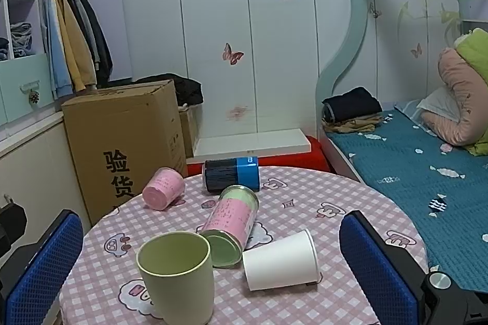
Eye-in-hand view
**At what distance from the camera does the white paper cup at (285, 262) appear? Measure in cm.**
I'd estimate 35 cm.

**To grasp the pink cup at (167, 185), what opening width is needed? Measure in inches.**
That'd be about 2 in.

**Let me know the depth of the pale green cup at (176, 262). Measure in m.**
About 0.35 m from the camera.

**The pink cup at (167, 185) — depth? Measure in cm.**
I'd estimate 61 cm.

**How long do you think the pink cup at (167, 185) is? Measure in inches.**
Around 3 in long.

